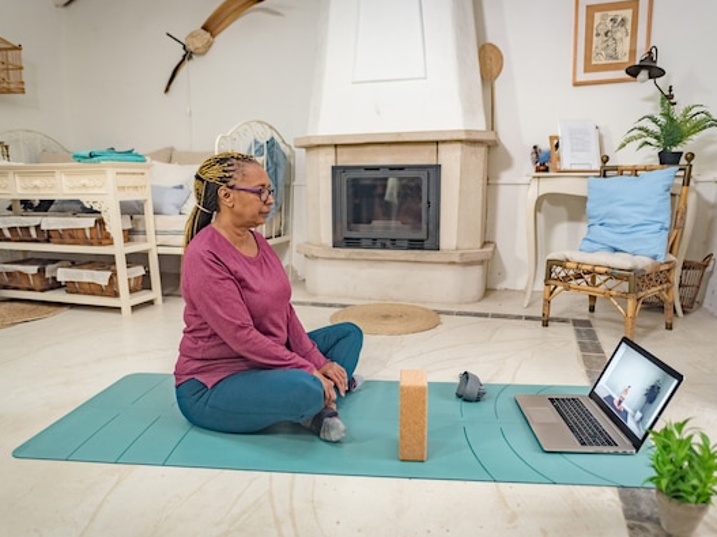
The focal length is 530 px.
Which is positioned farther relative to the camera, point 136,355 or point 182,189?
point 182,189

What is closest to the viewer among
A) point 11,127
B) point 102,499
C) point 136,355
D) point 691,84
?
point 102,499

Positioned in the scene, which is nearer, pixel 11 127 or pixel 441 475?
pixel 441 475

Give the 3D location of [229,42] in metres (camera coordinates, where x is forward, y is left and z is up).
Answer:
(4.34, 1.05, 1.83)

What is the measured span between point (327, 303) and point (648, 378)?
2268 mm

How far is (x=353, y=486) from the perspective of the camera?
1.49 metres

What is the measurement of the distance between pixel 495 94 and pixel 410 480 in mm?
3112

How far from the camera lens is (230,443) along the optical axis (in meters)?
1.71

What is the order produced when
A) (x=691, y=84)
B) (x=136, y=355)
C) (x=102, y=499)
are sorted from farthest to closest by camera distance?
(x=691, y=84) → (x=136, y=355) → (x=102, y=499)

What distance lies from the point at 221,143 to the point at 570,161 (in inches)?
94.0

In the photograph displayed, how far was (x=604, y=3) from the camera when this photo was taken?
3581 millimetres

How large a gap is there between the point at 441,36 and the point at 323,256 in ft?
5.40

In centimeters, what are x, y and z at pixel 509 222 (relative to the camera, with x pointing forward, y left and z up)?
(400, -112, 34)

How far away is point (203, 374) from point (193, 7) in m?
3.72

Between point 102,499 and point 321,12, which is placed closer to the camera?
point 102,499

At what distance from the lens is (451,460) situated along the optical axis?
5.28 ft

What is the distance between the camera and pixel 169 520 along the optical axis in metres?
1.35

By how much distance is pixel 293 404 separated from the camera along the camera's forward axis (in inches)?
63.2

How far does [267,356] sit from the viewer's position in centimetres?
165

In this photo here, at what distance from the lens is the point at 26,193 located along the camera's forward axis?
3.32m

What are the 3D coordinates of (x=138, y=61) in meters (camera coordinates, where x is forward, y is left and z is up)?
(4.58, 1.89, 1.77)

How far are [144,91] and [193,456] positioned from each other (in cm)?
387

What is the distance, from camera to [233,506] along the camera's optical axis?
140cm
